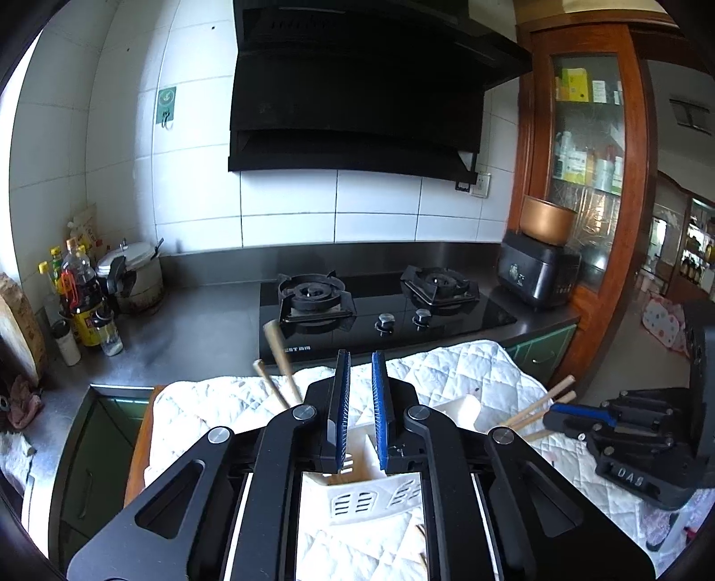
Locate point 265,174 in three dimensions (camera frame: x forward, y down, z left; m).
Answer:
(0.807, -0.373, 0.309)

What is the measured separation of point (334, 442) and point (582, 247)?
4.116ft

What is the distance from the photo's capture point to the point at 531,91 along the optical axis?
843 mm

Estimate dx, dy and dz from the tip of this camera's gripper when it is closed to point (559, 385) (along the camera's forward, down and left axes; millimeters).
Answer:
(59, 53, -180)

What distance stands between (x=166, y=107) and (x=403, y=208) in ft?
3.12

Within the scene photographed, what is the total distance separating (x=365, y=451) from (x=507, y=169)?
50.70 inches

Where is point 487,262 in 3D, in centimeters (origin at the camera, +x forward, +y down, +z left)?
(120.2, -12.5, -60.0)

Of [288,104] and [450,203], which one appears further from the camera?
[450,203]

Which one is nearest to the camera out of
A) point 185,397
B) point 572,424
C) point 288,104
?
point 572,424

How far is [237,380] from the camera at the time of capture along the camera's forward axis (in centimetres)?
45.4

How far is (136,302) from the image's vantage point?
2.033ft

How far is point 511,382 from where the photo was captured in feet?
1.58

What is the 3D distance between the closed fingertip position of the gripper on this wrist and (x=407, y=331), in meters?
0.58

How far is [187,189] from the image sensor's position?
73.6 centimetres

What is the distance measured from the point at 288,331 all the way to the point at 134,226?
27.51 inches

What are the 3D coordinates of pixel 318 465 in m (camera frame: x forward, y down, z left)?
(0.063, 0.048, 0.011)

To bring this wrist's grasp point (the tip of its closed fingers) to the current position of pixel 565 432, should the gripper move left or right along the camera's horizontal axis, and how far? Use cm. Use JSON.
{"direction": "right", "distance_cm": 14.8}

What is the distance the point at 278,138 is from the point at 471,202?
2.683 feet

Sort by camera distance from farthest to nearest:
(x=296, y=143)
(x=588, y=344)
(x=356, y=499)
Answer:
(x=588, y=344)
(x=296, y=143)
(x=356, y=499)

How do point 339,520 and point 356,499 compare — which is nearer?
point 356,499

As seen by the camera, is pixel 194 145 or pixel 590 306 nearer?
pixel 194 145

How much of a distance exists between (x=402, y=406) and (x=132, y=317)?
2.889 feet

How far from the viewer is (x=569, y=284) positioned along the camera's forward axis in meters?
0.80

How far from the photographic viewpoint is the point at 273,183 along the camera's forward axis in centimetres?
82.8

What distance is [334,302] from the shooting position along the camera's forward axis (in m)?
0.75

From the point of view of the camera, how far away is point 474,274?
1.10 m

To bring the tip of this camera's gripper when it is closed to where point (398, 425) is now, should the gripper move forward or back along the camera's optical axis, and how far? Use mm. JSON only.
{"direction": "back", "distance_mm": 56}
